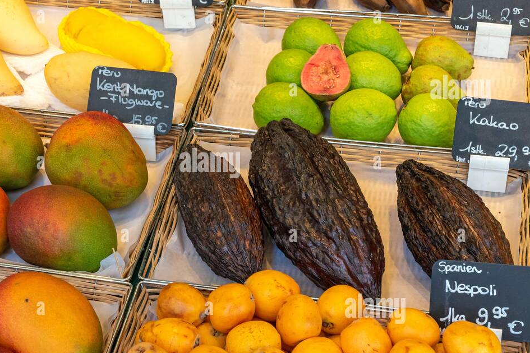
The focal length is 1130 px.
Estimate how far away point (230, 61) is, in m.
1.443
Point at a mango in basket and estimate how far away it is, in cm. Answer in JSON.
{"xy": [44, 324], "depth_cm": 102.1}
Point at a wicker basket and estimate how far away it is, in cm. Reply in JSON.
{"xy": [378, 312], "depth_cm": 107.0}
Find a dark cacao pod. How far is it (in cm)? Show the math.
Pixel: (316, 209)
Opposite edges: (263, 127), (372, 297)
Size in pixels = sqrt((372 - 263)**2 + (297 - 127)**2) = 202 px
Physical size ~ 20.3 cm
Depth = focal length * physical size / size in pixels = 1130 * 20.3 / 202 = 113.6 cm
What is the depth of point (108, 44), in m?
1.401
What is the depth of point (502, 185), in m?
1.237
